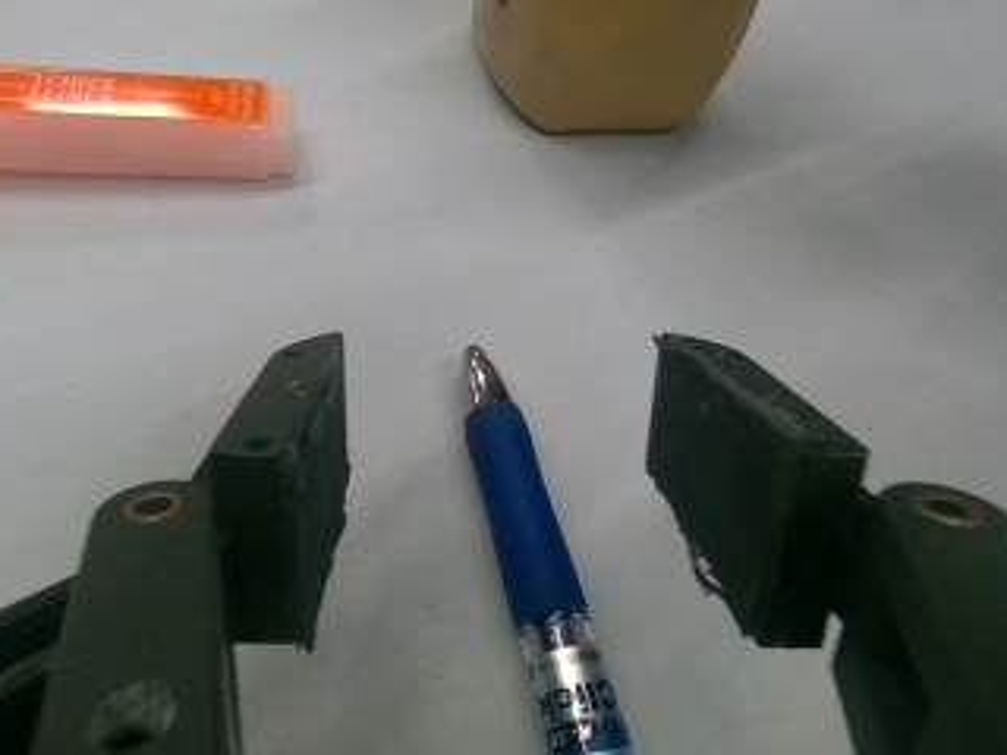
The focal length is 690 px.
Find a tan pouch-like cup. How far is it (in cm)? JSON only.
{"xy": [599, 64], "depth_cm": 17.2}
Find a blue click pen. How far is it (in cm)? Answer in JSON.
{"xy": [580, 718], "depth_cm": 9.5}
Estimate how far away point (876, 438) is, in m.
0.14
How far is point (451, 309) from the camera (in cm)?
15.0
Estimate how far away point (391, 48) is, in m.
0.21
